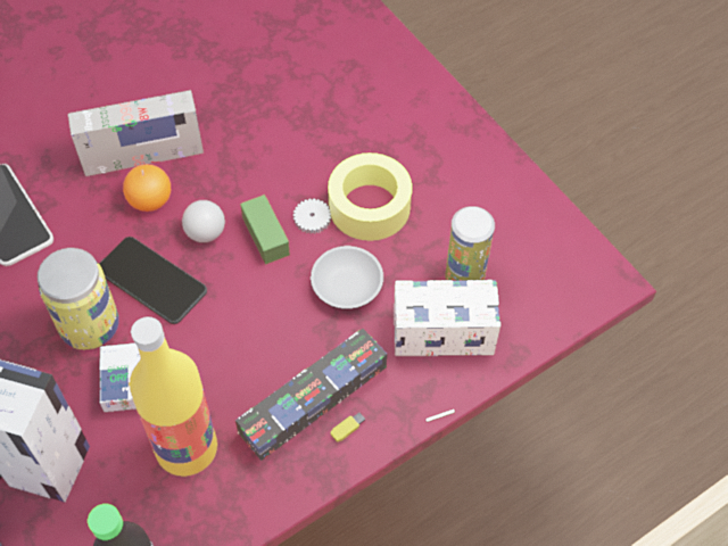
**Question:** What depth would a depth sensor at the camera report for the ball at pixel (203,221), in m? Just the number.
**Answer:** 1.49

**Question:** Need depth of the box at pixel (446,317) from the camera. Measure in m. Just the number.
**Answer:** 1.38

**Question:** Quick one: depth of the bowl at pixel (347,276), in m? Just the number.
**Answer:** 1.50

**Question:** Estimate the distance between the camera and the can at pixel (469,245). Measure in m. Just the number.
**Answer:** 1.39

